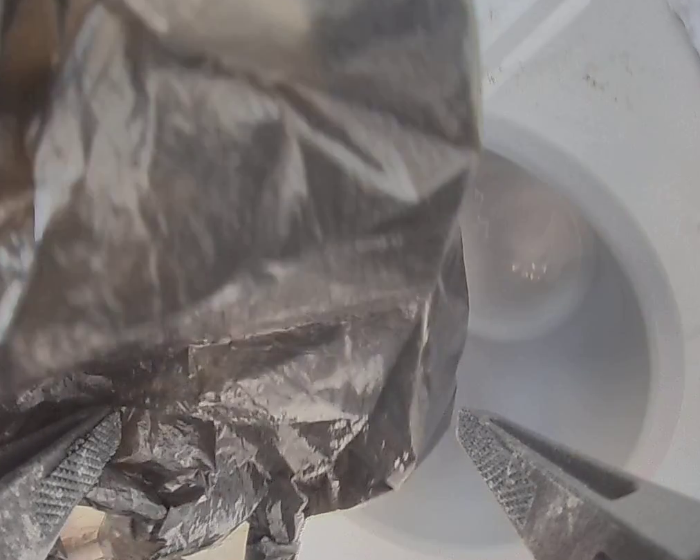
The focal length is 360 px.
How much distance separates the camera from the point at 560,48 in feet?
0.83

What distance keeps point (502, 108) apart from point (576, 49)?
85mm

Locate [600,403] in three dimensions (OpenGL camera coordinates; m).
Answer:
(0.248, -0.123, -0.314)

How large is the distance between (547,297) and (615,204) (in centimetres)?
10.4

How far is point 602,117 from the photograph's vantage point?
255 mm

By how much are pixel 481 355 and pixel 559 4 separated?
34.1 centimetres

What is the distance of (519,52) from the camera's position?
272 mm

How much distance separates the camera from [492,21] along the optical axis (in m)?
0.27

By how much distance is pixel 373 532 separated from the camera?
574 mm

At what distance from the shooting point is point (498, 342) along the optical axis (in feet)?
1.20

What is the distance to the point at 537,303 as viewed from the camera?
33.3 centimetres

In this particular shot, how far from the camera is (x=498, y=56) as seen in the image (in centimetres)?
28.3

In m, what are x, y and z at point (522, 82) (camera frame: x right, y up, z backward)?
(0.161, 0.171, -0.281)

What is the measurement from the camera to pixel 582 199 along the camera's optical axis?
286 millimetres

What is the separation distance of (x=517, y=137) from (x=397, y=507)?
54.2 centimetres

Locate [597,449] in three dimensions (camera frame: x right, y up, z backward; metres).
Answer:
(0.262, -0.179, -0.327)
